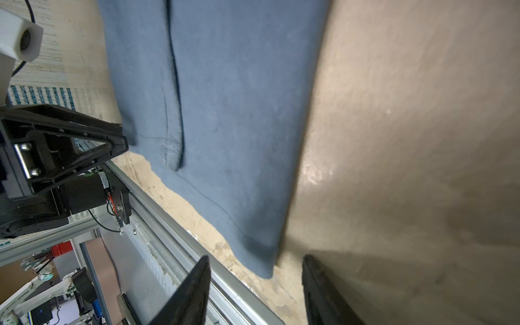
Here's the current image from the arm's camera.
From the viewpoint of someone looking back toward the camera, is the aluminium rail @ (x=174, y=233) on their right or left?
right
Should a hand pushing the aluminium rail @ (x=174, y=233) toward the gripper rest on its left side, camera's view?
yes
